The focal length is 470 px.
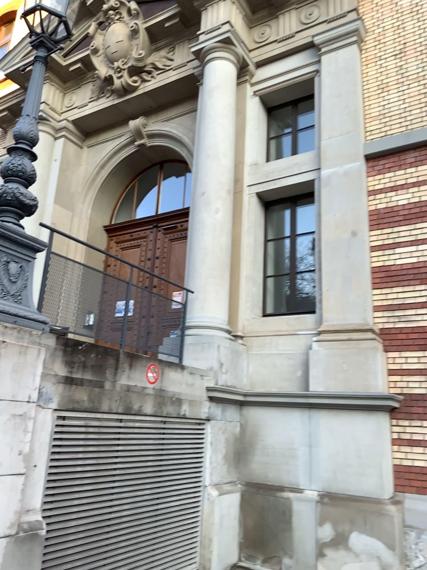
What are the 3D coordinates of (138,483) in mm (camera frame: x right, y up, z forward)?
(-674, -1841, 4254)

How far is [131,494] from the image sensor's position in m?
4.16

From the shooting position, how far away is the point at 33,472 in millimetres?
3287

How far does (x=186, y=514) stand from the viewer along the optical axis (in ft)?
15.9

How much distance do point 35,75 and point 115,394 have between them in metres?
2.90

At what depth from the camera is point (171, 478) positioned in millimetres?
4672

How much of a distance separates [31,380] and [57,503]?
3.23 feet

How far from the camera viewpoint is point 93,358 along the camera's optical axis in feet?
12.8

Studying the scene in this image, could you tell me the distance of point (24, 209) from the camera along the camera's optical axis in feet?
12.5

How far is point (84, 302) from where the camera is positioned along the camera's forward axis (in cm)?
458

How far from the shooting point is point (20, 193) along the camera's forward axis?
3.81 m

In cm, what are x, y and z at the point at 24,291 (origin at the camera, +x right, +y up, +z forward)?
(-145, -10, 363)

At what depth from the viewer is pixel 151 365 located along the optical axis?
453cm

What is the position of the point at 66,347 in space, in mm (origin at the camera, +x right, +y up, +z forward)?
(-1137, -533, 3674)
